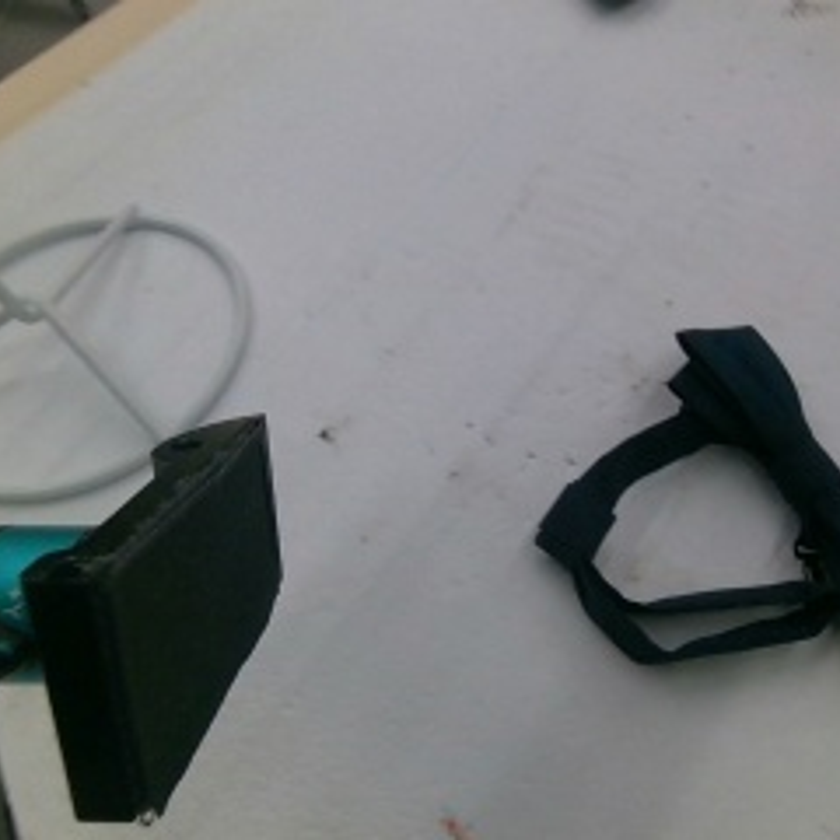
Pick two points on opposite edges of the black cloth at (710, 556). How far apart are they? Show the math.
True size ≈ 8.7 cm
Endpoints: (608, 631), (835, 467)
Size in the image = √((835 − 608)² + (631 − 467)²) = 280 px
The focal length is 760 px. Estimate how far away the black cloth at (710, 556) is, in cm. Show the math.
Depth = focal length × true size / size in the image = 760 × 8.7 / 280 = 23.6 cm
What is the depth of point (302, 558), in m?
0.253
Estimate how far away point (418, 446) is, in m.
0.273
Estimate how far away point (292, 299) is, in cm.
31.0
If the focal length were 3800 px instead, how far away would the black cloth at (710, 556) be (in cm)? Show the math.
Depth = focal length × true size / size in the image = 3800 × 8.7 / 280 = 118.1 cm
